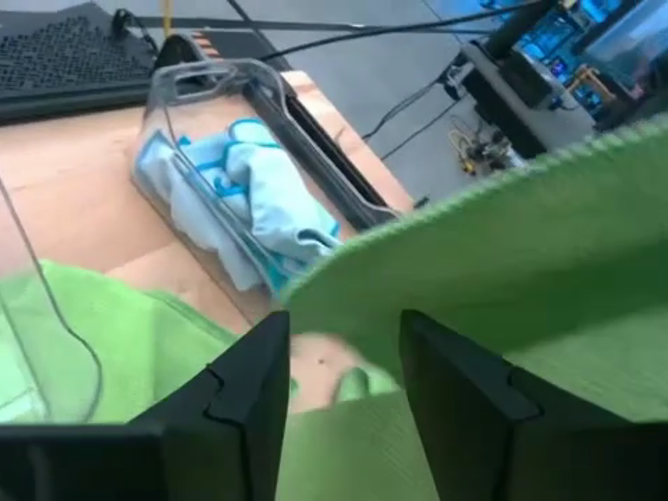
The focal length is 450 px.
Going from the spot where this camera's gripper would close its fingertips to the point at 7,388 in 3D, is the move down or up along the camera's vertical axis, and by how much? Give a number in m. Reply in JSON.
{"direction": "down", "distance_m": 0.066}

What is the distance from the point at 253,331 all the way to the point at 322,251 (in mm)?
302

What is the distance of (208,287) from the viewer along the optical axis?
410mm

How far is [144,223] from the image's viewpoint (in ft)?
1.331

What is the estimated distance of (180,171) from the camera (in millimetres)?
404

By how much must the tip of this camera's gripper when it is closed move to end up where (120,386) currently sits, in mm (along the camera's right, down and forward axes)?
(-142, 68, 173)

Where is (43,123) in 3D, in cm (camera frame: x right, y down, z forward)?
(-26.7, -11.7, 39.6)

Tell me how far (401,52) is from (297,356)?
3903 mm

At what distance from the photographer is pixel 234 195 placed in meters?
0.391

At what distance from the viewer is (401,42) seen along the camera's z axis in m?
4.018

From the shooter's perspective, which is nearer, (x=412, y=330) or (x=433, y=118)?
(x=412, y=330)

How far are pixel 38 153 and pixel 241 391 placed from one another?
1.342ft

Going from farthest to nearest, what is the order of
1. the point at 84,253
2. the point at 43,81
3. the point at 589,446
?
the point at 43,81 → the point at 84,253 → the point at 589,446

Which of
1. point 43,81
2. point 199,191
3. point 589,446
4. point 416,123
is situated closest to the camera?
point 589,446

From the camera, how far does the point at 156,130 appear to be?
397mm

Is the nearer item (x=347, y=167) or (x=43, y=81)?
(x=347, y=167)

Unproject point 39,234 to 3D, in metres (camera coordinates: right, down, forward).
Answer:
(-0.232, -0.013, 0.339)

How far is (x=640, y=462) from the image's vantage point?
42 millimetres

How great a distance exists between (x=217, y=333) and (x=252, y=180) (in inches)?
5.43

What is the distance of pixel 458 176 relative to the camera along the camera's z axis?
312.6 cm

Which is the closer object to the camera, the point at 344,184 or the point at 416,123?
the point at 344,184

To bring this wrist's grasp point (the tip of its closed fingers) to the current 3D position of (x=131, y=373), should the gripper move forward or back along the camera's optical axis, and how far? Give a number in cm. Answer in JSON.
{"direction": "forward", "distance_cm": 17.8}

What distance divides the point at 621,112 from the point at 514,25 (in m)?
0.599

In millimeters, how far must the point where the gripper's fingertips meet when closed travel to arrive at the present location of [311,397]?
327

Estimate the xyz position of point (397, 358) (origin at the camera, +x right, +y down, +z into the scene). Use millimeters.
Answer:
(17, 29, 122)

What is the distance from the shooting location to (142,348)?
0.989ft

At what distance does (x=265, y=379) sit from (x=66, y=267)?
300mm
